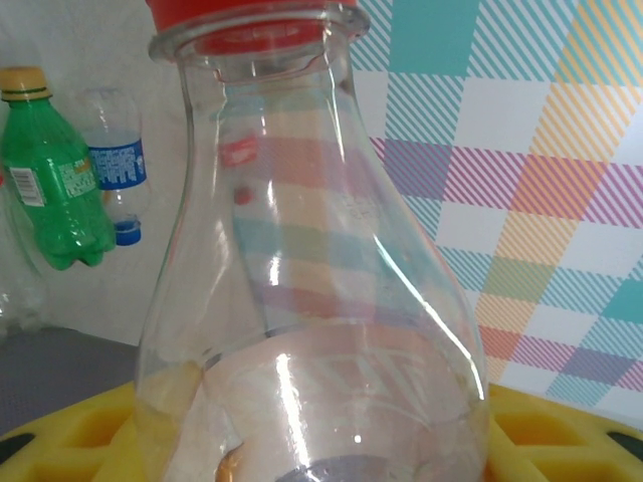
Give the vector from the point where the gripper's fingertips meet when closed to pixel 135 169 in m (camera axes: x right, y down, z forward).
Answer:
(-0.172, -0.104, 0.278)

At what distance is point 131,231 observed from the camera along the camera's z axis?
0.411m

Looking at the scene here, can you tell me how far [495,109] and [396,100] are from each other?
0.378ft

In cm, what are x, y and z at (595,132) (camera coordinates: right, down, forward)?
(31.2, -12.3, 43.6)

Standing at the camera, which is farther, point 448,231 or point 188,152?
point 448,231

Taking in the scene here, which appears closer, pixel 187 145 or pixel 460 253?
pixel 187 145

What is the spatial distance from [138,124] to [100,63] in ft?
0.259

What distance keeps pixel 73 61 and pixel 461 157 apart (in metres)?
0.438

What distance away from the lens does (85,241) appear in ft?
1.109

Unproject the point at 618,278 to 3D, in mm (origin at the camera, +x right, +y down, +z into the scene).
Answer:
(430, 52, 554)

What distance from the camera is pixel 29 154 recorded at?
288 mm

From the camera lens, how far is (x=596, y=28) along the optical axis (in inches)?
14.78

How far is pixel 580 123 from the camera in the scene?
434 mm

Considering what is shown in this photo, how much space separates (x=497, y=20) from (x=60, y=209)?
44.3 centimetres

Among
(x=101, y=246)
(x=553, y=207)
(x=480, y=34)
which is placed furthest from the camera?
(x=553, y=207)

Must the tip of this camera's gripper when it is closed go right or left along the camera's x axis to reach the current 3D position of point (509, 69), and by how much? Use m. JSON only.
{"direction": "right", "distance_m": 0.208}

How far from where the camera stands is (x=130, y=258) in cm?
46.5

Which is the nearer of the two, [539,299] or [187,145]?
[187,145]

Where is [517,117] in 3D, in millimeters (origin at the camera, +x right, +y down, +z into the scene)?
(233, -144, 452)

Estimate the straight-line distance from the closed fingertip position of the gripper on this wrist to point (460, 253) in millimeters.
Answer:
568

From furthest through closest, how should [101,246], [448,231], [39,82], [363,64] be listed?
[448,231]
[363,64]
[101,246]
[39,82]

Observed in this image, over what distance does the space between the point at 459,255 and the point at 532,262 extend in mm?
104

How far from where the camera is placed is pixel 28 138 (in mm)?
288

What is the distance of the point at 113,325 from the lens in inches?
18.08

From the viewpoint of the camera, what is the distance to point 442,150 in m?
0.508

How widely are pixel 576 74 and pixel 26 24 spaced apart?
509mm

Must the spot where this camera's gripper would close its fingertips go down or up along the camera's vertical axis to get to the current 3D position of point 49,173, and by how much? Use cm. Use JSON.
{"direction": "up", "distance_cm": 8.7}
